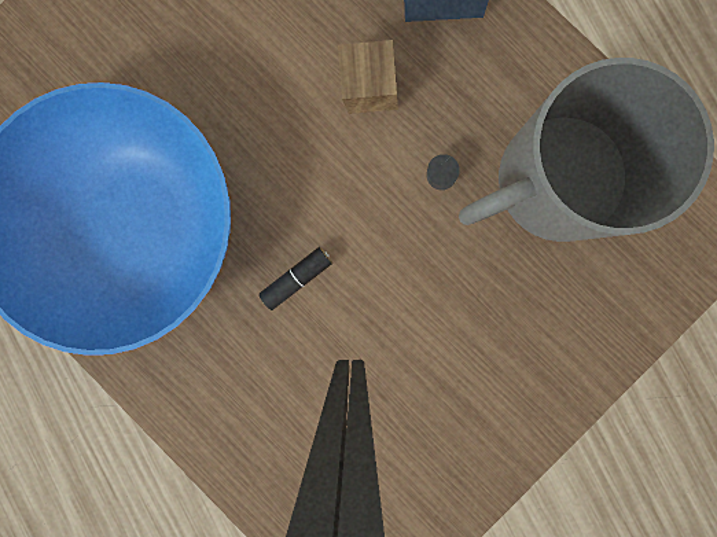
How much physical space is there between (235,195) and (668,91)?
0.261 m

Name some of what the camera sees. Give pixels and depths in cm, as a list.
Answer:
- mug (605,155): 33.8 cm
- cap (442,172): 33.3 cm
- cube (368,76): 32.2 cm
- bowl (96,219): 37.1 cm
- battery (296,278): 34.8 cm

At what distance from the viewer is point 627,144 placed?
1.059ft

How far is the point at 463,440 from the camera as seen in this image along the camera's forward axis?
0.354m

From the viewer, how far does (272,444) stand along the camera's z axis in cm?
36.6

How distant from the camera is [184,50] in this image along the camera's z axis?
1.205 feet

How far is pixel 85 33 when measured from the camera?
37.4 centimetres

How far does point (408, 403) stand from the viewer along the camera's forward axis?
0.357 m

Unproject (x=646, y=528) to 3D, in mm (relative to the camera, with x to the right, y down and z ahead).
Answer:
(184, 166, 344)

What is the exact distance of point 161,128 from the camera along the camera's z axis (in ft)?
1.133

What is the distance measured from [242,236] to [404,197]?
0.111 metres

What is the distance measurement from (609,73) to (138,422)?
354 mm

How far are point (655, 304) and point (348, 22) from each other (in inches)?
10.76

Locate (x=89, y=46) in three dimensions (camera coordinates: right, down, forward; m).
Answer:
(-0.182, -0.151, 0.373)

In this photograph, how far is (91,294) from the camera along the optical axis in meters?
0.364
